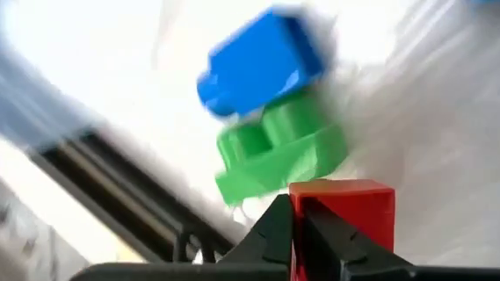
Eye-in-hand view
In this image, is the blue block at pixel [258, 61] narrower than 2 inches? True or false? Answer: True
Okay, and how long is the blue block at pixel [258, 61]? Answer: 2.3 inches
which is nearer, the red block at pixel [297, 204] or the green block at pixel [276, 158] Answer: The red block
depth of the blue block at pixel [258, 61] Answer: 4.6 inches
